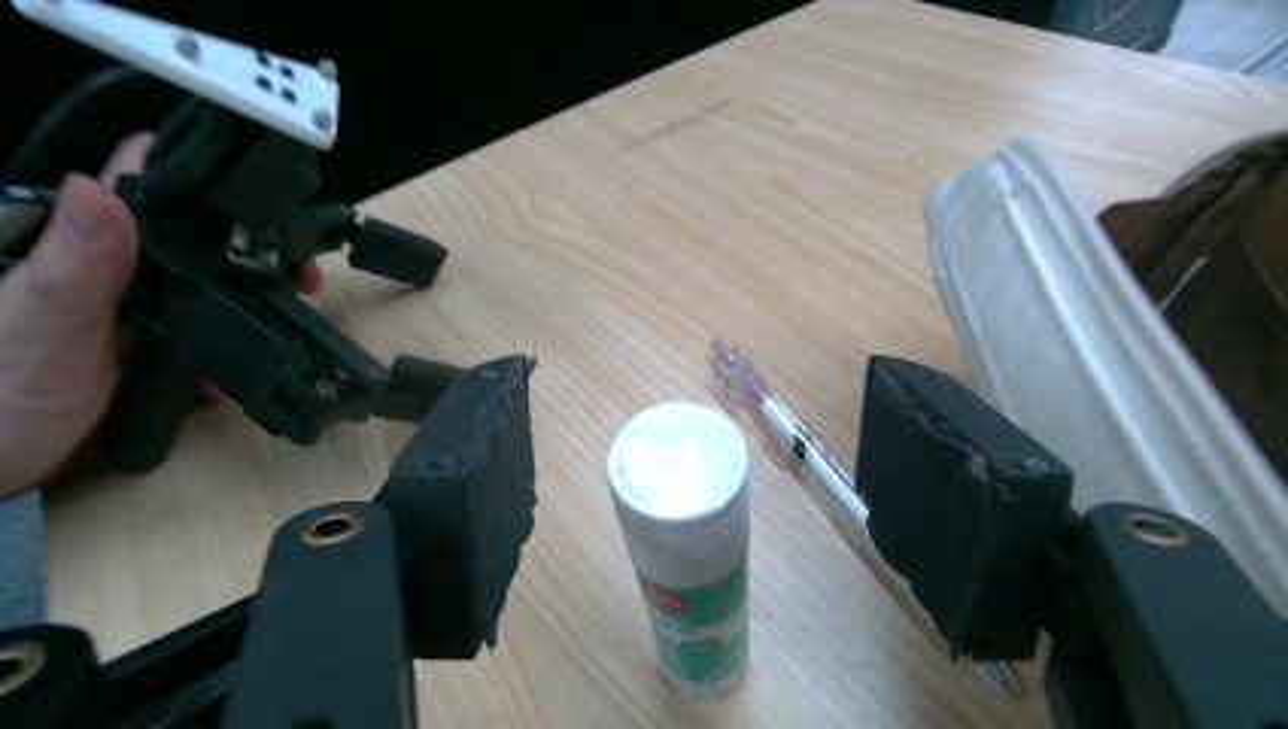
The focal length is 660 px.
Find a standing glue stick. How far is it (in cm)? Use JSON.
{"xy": [685, 533], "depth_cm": 11.4}
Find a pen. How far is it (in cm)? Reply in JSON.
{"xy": [791, 438], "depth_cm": 22.4}
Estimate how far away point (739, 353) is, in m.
0.253
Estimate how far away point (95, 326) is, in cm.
20.3
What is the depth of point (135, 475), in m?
0.262
